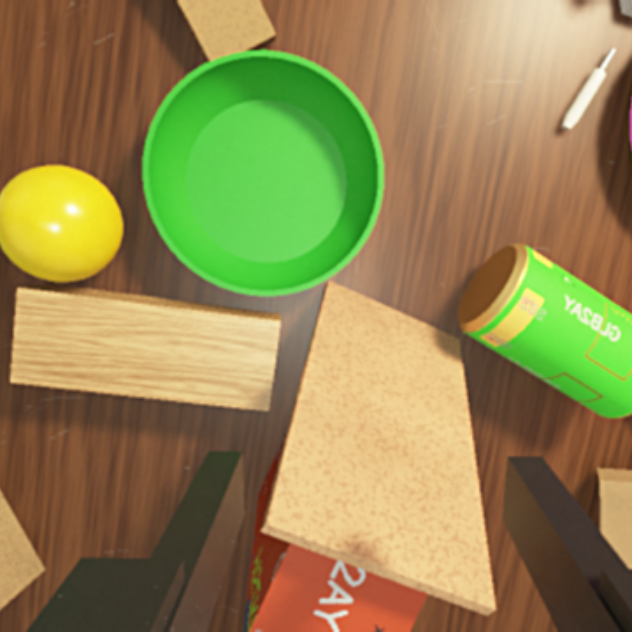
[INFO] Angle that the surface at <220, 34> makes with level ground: 9 deg
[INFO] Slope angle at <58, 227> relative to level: 20 deg
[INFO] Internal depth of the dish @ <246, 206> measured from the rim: 1 in
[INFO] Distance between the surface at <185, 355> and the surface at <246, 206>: 4 in
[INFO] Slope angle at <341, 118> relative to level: 57 deg
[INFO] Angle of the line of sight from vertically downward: 8 deg
